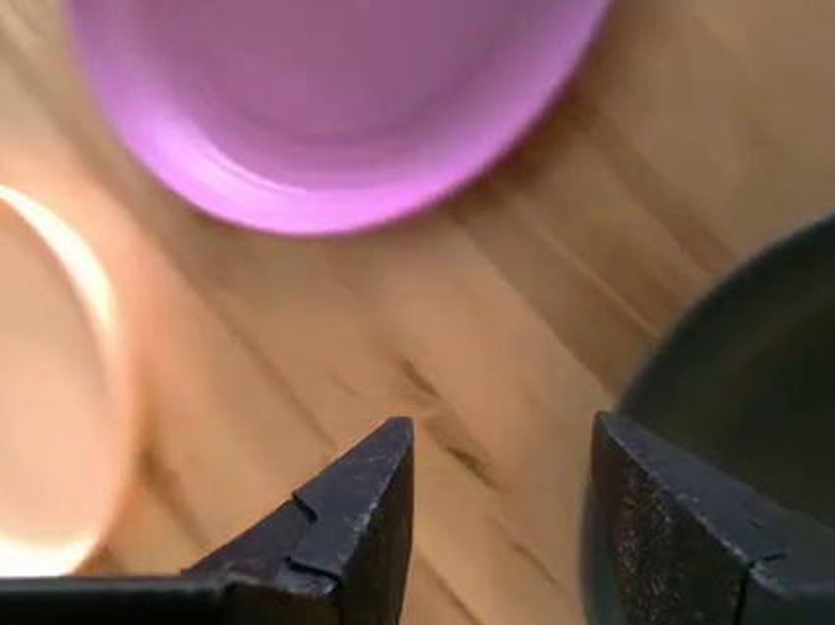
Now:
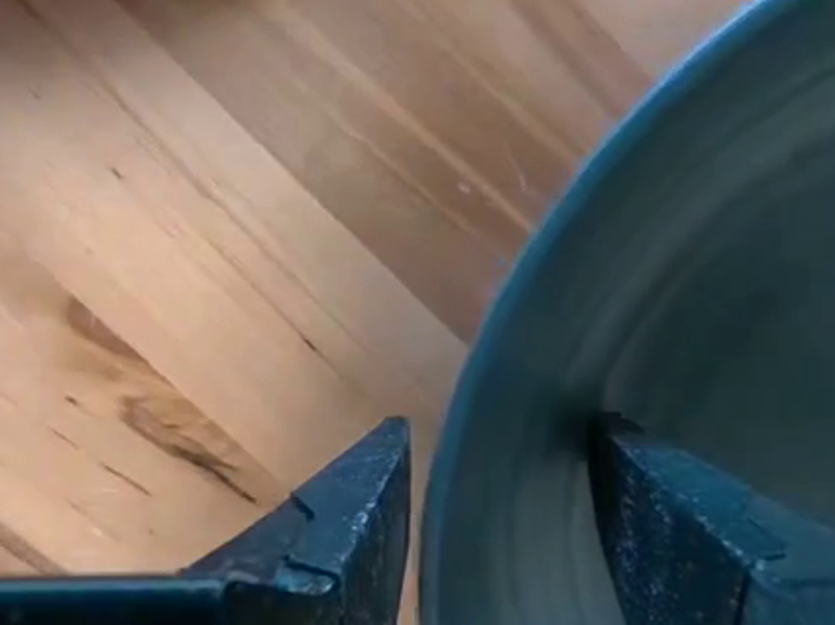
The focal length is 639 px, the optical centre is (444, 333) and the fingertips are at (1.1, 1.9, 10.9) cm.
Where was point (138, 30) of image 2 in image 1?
[459, 230]
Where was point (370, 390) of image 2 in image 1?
[565, 424]
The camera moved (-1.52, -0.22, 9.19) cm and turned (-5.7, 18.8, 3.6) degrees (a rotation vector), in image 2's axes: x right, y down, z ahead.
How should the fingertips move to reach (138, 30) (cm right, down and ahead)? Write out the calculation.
In image 1: (459, 230)
Lens distortion: small
With the camera's turn undone = (459, 230) rotated by (5.7, -18.8, -3.6) degrees = (232, 162)
Disparity in y = 162 - 30 = 132 px
Pixels from centre = 162 - 333 = -171 px
Depth = (focal length × move down - pixels from centre × move ahead) / disparity = (639 × (-0.22) - (-171) × 9.19) / 132 = (-140.58 - (-1571.49)) / 132 = 1430.91 / 132 = 10.8 cm
Right of the camera = (x - centre x) × depth / focal length = (138 - 444) × 10.8 / 639 = -5.2 cm
Down from the camera = (y - centre y) × depth / focal length = (30 - 333) × 10.8 / 639 = -5.1 cm
Offset = (right, down, depth) - fingertips = (-5.2, -5.1, 10.8) - (1.1, 1.9, 10.9) = (-6.3, -7.0, -0.1) cm
Between the fingers? no
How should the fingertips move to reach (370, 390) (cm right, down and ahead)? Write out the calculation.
In image 1: (565, 424)
Lens distortion: small
With the camera's turn undone = (565, 424) rotated by (5.7, -18.8, -3.6) degrees = (357, 358)
Disparity in y = 358 - 390 = -32 px
Pixels from centre = 358 - 333 = 25 px
Depth = (focal length × move down - pixels from centre × move ahead) / disparity = (639 × (-0.22) - 25 × 9.19) / (-32) = (-140.58 - 229.75) / (-32) = -370.33 / (-32) = 11.6 cm
Right of the camera = (x - centre x) × depth / focal length = (370 - 444) × 11.6 / 639 = -1.3 cm
Down from the camera = (y - centre y) × depth / focal length = (390 - 333) × 11.6 / 639 = 1.0 cm
Offset = (right, down, depth) - fingertips = (-1.3, 1.0, 11.6) - (1.1, 1.9, 10.9) = (-2.4, -0.9, 0.7) cm
Between the fingers? maybe
